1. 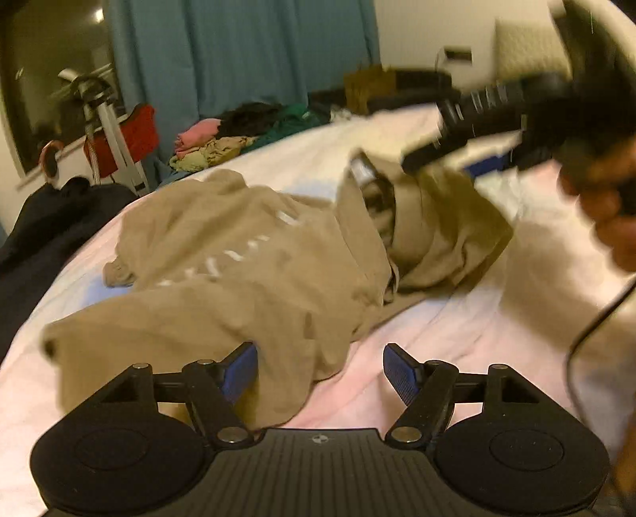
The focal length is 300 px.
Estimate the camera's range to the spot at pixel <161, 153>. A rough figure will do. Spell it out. one thousand one hundred sixty-six millimetres
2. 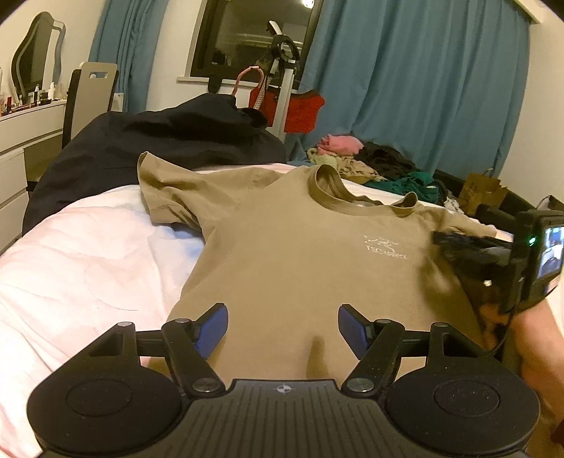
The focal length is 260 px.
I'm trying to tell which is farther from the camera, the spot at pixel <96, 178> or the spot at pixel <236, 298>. the spot at pixel <96, 178>
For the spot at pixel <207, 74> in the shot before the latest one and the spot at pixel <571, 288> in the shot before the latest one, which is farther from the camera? the spot at pixel <207, 74> in the shot before the latest one
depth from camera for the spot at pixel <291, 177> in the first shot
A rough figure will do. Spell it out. four hundred ten millimetres
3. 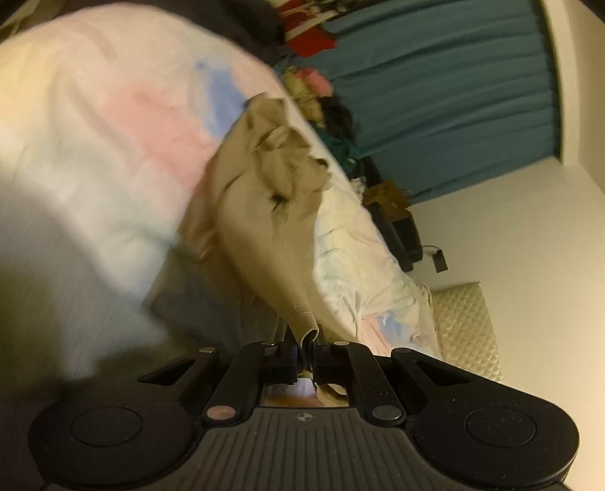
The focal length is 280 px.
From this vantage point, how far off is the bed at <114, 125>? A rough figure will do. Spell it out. two hundred sixteen millimetres
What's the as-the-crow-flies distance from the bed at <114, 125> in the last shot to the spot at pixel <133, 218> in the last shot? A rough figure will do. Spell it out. one hundred seven millimetres
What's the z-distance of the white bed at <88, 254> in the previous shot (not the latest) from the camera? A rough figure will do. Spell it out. two hundred twenty-three millimetres
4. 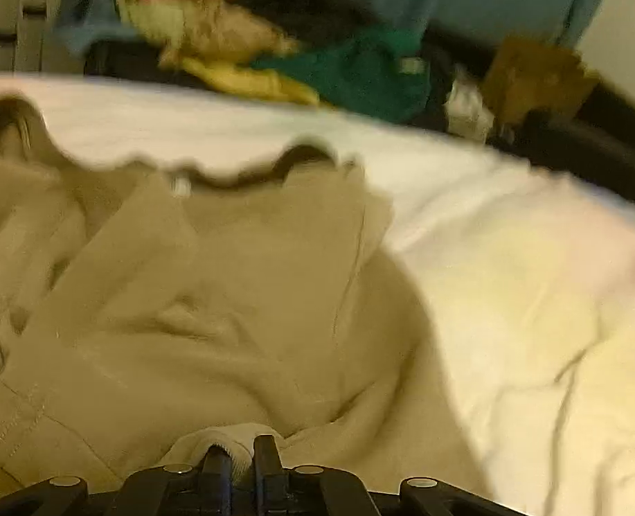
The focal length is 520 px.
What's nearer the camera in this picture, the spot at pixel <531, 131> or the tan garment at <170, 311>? the tan garment at <170, 311>
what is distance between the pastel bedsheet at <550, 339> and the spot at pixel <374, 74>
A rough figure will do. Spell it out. seven hundred sixty-seven millimetres
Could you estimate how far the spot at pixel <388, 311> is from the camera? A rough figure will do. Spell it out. two hundred twenty-five millimetres
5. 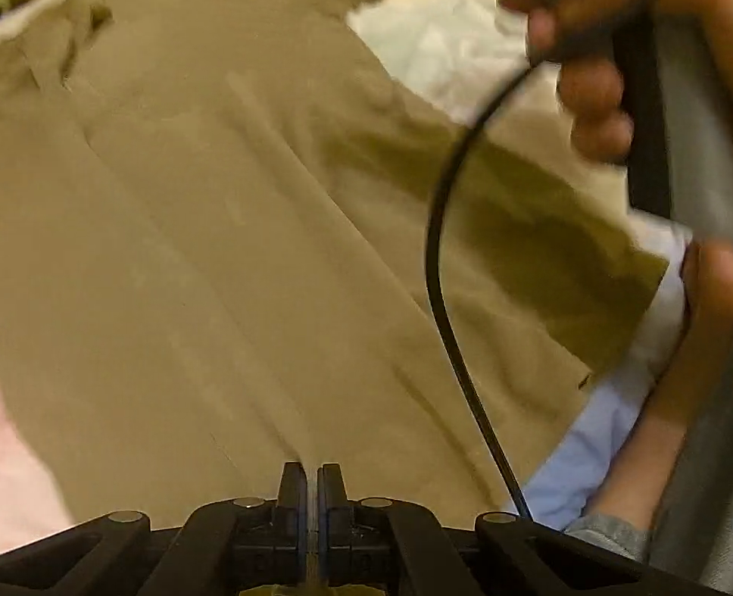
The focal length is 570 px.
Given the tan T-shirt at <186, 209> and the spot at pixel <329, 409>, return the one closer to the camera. the spot at pixel <329, 409>
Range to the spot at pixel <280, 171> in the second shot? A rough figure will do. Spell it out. five hundred fifteen millimetres
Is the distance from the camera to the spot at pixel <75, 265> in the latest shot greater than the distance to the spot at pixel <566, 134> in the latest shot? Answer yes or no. no
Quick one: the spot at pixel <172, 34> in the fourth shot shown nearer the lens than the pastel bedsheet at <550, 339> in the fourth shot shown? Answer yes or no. no
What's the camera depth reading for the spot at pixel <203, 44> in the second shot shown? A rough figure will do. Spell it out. one thousand two hundred forty-five millimetres
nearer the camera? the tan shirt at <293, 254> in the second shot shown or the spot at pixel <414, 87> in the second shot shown the tan shirt at <293, 254> in the second shot shown
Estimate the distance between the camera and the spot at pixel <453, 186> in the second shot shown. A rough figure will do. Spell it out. one thousand five hundred four millimetres
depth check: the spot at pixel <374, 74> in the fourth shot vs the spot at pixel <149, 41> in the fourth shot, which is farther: the spot at pixel <374, 74> in the fourth shot
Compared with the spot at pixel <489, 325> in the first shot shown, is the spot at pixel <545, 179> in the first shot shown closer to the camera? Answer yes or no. no
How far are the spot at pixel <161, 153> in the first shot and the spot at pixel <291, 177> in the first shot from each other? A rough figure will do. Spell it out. one thousand one hundred nineteen millimetres
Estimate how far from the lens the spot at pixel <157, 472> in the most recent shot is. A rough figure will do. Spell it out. two hundred twenty-eight millimetres
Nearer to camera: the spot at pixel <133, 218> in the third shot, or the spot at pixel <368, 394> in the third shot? the spot at pixel <368, 394> in the third shot
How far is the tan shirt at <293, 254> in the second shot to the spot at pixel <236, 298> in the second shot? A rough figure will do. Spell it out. eighty-nine millimetres
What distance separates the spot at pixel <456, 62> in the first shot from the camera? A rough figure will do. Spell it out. one thousand two hundred thirty-eight millimetres
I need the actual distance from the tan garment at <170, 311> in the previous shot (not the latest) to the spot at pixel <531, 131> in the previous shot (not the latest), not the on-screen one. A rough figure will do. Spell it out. one thousand thirty-one millimetres
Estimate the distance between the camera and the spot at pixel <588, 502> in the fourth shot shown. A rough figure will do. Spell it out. two hundred seventy millimetres
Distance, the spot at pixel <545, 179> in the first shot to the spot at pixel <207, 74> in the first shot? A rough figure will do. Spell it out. one thousand four hundred seventy-two millimetres
